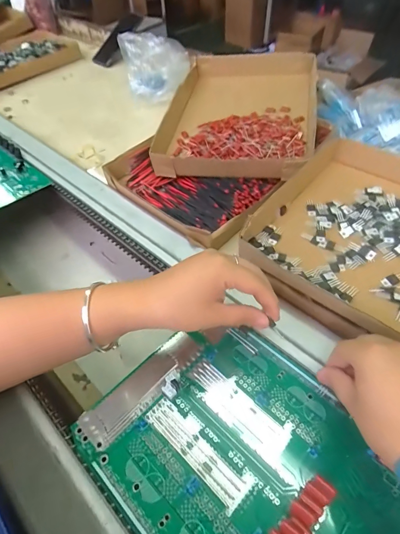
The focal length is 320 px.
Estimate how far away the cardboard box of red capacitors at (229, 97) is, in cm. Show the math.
Edge pixels: (154, 135), (316, 134)
Physical size ≈ 26.2 cm
Size in the image = √((316 - 154)² + (135 - 134)²) = 162 px
Depth = focal length × physical size / size in the image = 320 × 26.2 / 162 = 51.8 cm
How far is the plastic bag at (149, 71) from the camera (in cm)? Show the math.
Edge pixels: (123, 61), (190, 62)
Physical size ≈ 13.1 cm
Size in the image = √((190 - 123)² + (62 - 61)²) = 67 px
Depth = focal length × physical size / size in the image = 320 × 13.1 / 67 = 62.6 cm
